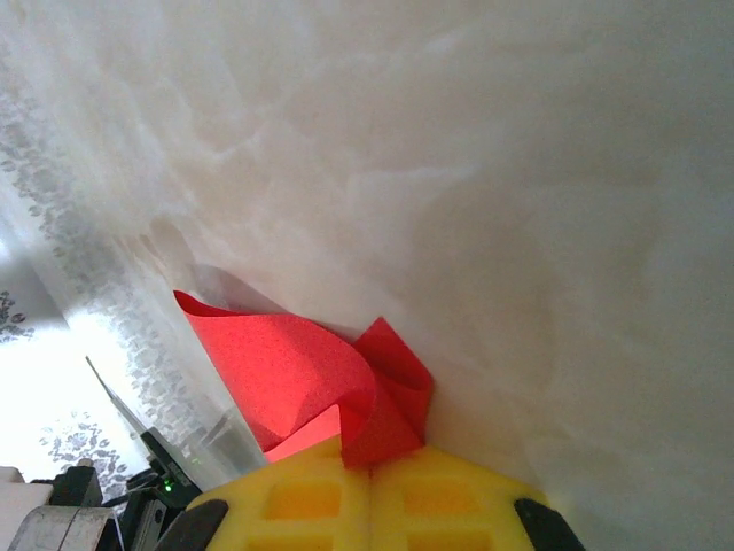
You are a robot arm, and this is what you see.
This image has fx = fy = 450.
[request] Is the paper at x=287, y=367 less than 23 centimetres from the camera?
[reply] Yes.
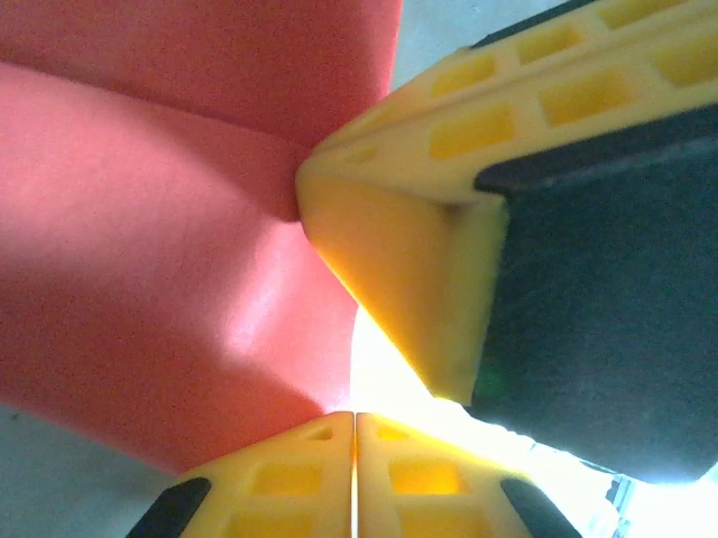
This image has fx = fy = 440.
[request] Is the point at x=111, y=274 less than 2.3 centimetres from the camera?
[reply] No.
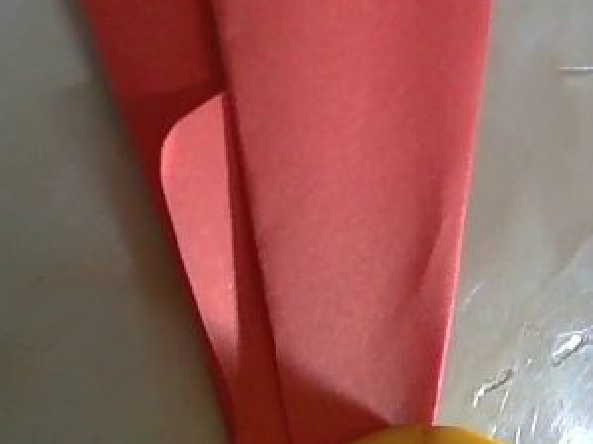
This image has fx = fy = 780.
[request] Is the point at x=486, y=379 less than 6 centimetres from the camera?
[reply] No.
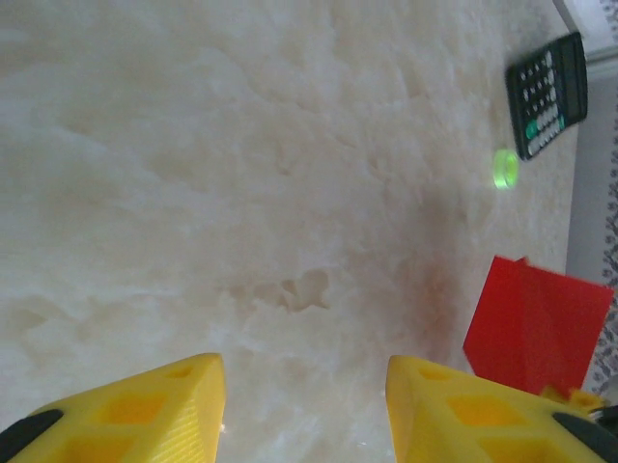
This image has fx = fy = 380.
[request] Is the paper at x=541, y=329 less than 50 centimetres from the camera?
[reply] Yes.
